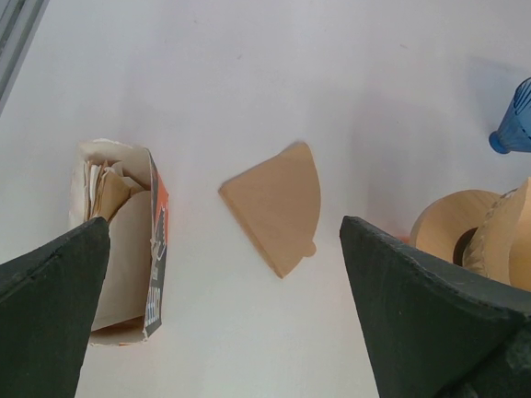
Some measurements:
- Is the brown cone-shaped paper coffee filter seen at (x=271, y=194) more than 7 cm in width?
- yes
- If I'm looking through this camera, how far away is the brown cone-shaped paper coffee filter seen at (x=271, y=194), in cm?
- 43.2 cm
